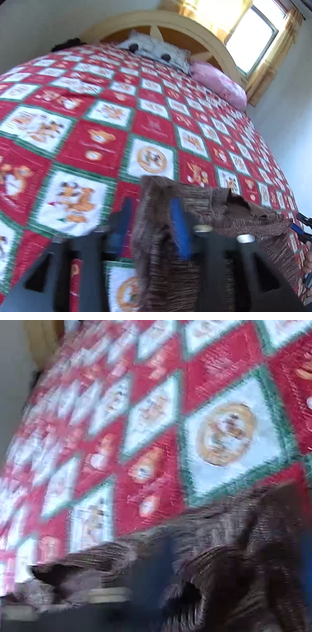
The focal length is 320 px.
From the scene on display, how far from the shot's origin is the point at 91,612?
7.6 centimetres

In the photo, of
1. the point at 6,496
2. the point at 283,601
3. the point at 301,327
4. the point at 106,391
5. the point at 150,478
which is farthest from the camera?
the point at 6,496

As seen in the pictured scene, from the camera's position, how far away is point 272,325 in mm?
242

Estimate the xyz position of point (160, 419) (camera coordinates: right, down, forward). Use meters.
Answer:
(0.003, -0.055, 0.304)

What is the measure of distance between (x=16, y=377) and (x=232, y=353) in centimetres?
194.2

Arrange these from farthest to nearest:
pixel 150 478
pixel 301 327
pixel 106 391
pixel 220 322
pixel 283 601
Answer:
pixel 106 391 > pixel 220 322 > pixel 150 478 > pixel 301 327 > pixel 283 601

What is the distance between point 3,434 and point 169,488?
1968 mm

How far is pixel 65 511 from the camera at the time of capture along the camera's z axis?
1.238 feet

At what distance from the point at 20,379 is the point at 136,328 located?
1619 millimetres

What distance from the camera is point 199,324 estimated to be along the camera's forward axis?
34.7cm

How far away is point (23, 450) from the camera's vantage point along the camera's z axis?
0.789 metres

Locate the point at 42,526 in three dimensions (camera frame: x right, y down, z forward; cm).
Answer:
(-16.2, 7.1, 41.7)

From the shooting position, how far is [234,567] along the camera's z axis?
0.127 metres

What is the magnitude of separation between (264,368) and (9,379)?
204.2 centimetres

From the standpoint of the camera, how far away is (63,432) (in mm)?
545

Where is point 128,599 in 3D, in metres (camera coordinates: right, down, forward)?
(-0.009, 0.033, 0.082)

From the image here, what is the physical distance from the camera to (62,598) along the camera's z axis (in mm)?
294

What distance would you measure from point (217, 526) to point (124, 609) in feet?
0.301

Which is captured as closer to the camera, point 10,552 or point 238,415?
point 238,415

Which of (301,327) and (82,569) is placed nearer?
(301,327)

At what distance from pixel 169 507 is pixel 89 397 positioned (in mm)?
357

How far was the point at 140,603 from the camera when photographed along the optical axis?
80mm

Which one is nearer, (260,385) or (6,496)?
(260,385)
